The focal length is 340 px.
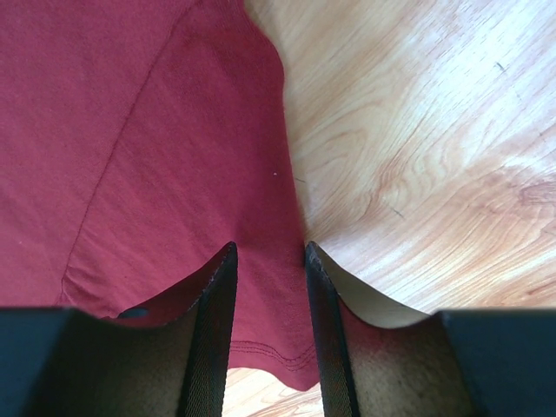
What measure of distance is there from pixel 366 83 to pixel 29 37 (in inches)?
5.04

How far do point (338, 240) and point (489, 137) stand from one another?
6.9cm

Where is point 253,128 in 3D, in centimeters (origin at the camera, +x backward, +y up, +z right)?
(-13.0, 3.0, -0.8)

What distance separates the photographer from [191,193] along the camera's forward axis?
0.155 metres

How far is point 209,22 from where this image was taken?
4.35 inches

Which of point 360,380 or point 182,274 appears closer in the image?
point 360,380

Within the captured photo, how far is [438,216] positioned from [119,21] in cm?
13.8

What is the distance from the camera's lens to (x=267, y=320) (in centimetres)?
18.7

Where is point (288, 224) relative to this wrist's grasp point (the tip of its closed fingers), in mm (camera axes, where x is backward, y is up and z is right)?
(-2, 12, 8)

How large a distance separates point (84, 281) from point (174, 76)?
15.6 cm

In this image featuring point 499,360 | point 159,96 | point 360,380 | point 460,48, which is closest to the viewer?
point 499,360

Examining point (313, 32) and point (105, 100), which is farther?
point (105, 100)

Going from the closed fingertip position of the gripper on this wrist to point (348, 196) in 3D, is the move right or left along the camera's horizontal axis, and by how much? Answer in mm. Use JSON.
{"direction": "right", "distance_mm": 31}

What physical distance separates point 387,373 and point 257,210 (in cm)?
10.4

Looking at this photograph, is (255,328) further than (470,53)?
Yes

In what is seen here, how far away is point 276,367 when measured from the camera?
0.676 feet

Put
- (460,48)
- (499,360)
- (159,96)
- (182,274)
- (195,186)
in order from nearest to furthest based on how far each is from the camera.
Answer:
(499,360), (460,48), (159,96), (195,186), (182,274)

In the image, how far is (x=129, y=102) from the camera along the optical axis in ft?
0.444

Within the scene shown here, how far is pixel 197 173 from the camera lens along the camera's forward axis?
148mm

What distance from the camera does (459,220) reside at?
130 mm

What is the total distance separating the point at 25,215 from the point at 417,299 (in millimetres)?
215

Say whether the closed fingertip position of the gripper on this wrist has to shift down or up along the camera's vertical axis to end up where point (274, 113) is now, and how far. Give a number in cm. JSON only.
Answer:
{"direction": "up", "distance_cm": 5.5}

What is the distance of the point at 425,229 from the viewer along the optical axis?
136mm

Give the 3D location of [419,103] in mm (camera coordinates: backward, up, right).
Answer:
(-110, 34, 48)

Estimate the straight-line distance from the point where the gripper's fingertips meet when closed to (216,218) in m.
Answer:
0.032

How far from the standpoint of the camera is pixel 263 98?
0.123 meters

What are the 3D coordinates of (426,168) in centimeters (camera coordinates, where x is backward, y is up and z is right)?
(-12.2, 1.4, 5.6)
